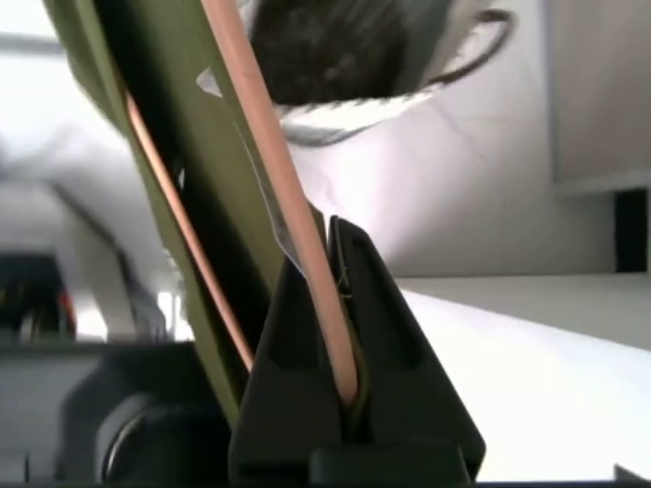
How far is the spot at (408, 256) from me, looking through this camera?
114.2 cm
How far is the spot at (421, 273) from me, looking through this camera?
115.5 cm
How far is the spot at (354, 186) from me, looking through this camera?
108.9 cm
